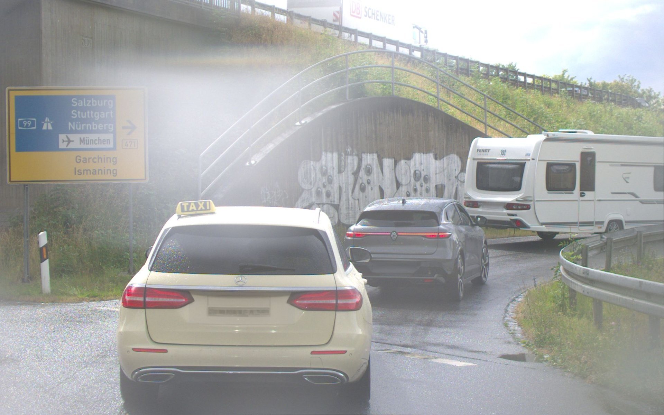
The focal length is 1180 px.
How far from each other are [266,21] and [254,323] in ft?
89.9

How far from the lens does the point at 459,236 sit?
17.1 metres

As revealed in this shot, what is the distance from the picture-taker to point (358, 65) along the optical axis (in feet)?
99.3

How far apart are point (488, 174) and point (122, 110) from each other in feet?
31.8

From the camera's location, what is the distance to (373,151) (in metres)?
30.3

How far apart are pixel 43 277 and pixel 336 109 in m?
11.3

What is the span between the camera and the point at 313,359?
7716 mm

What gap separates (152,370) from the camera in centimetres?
773

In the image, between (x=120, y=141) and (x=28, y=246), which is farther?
(x=28, y=246)

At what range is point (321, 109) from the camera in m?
29.9

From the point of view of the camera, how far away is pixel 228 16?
109 ft

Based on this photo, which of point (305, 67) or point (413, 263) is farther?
point (305, 67)

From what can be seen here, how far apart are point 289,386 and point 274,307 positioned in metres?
0.52

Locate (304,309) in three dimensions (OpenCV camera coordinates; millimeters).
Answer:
(-164, 694, 7773)

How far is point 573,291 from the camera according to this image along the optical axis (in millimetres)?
15229

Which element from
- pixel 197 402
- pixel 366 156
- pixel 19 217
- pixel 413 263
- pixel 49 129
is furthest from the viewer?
pixel 366 156

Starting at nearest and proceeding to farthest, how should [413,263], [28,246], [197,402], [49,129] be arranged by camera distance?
1. [197,402]
2. [413,263]
3. [49,129]
4. [28,246]

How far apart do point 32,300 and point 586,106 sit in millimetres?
48528

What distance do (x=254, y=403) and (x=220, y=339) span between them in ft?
1.58

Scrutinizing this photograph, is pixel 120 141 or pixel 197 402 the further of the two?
pixel 120 141

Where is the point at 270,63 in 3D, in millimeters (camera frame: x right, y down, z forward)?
(-1610, -3775, 32309)

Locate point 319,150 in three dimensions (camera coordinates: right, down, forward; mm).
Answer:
(-242, -1277, 28651)

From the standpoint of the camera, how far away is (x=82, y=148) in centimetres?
2216
